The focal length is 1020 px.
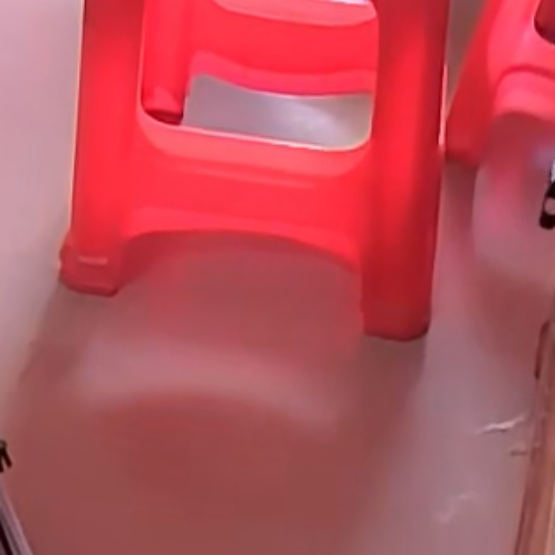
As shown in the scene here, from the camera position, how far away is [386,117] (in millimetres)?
946

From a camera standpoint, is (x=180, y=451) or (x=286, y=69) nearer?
(x=180, y=451)

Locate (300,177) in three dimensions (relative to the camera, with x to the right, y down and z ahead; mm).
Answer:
(23, -100, 1011)

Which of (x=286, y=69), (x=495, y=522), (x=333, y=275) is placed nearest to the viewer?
(x=495, y=522)

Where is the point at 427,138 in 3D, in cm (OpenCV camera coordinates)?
(15.8, -14.7, 107.5)

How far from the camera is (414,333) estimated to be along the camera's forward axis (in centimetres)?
110.5

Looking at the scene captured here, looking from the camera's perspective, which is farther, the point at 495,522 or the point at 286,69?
the point at 286,69

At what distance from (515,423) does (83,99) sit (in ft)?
1.889

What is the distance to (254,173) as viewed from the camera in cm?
101.7

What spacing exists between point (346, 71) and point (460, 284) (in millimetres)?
294

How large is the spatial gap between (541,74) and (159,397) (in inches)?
23.07

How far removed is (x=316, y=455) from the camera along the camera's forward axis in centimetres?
102.4

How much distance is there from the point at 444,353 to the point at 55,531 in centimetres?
44.7

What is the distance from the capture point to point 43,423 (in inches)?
42.21

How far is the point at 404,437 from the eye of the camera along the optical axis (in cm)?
104.0

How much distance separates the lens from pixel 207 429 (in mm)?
1038

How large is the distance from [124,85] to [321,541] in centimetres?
49.4

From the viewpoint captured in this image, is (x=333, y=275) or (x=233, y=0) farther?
(x=233, y=0)

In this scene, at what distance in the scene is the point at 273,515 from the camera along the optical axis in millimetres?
1036

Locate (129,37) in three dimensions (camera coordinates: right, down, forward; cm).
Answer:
(-14.3, -23.2, 98.0)

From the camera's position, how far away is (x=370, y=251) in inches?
41.11

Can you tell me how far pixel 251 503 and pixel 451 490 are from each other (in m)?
0.199

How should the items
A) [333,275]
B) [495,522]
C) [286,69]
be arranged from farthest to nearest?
[286,69] > [333,275] > [495,522]
